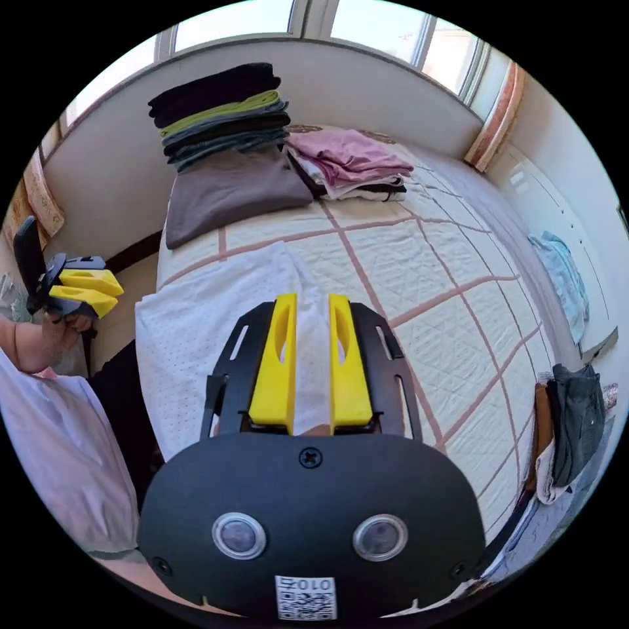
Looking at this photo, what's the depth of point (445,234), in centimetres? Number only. 34.0
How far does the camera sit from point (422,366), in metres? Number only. 0.219
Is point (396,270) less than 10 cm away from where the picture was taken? No
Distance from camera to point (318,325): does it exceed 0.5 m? No
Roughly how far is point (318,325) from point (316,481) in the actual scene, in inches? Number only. 7.0
